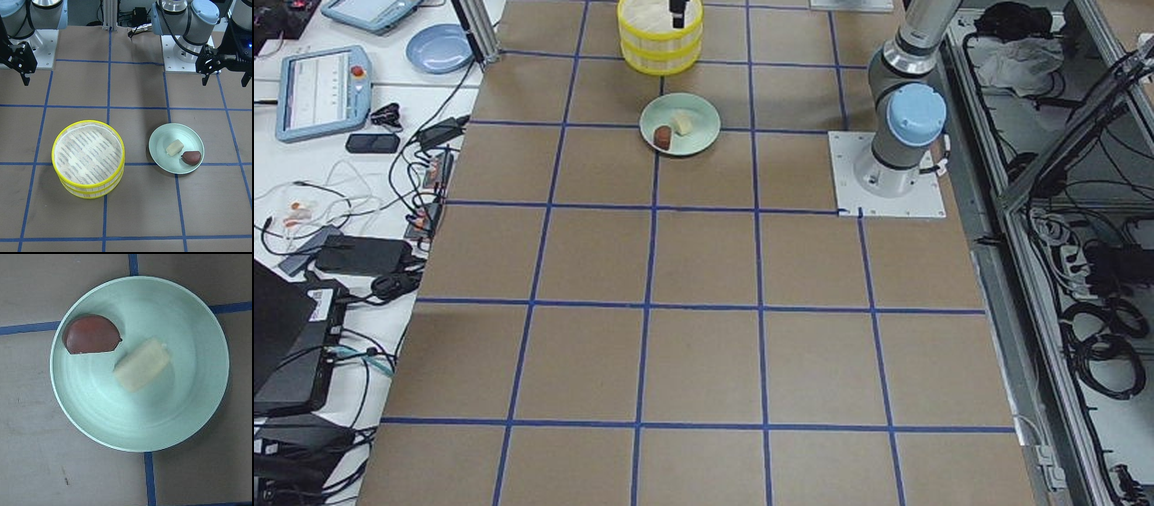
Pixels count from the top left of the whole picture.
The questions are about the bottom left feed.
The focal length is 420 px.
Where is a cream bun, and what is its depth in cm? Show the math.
Location: (142, 364)
Edges: (120, 385), (165, 345)
Span in the image = sqrt((165 - 120)**2 + (385 - 345)**2) = 60 px
Actual span ~ 6.8 cm
Depth = focal length * actual span / span in the image = 420 * 6.8 / 60 = 47.6 cm
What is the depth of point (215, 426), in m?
0.498
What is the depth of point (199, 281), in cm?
47.8
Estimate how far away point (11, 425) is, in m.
0.521
